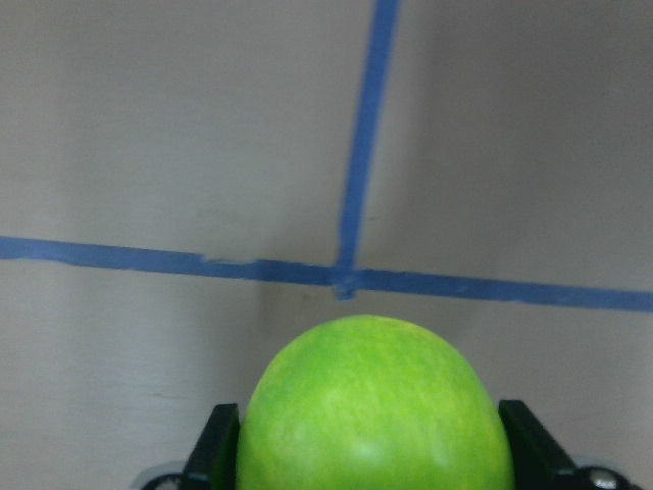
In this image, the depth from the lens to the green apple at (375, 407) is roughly 13.4 cm.
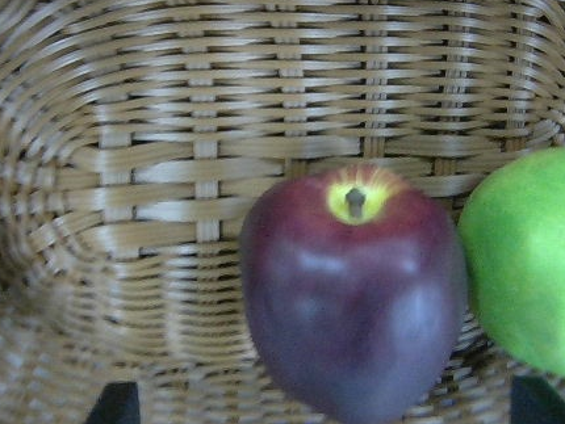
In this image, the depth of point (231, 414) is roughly 25.0 cm.
